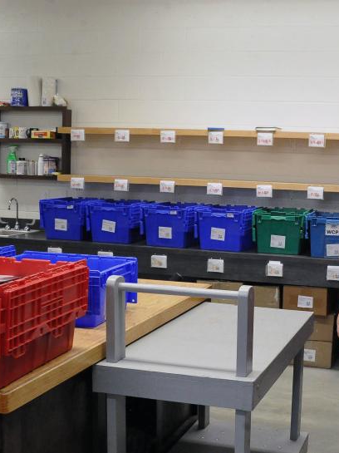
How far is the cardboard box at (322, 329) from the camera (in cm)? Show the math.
Edge pixels: (328, 315), (328, 341)
Real size ≈ 20.7 cm
Size in pixels = 341 − 315 = 26 px
Focal length ≈ 630 px
Depth = focal length × real size ÷ size in pixels = 630 × 20.7 ÷ 26 = 501.6 cm
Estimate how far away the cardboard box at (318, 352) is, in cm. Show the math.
Edge pixels: (303, 354), (332, 354)
Real size ≈ 22.6 cm
Size in pixels = 332 − 303 = 29 px
Depth = focal length × real size ÷ size in pixels = 630 × 22.6 ÷ 29 = 491.0 cm
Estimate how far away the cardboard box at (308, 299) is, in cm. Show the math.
Edge pixels: (282, 299), (328, 302)
Real size ≈ 36.2 cm
Size in pixels = √((328 − 282)² + (302 − 299)²) = 46 px
Depth = focal length × real size ÷ size in pixels = 630 × 36.2 ÷ 46 = 495.8 cm
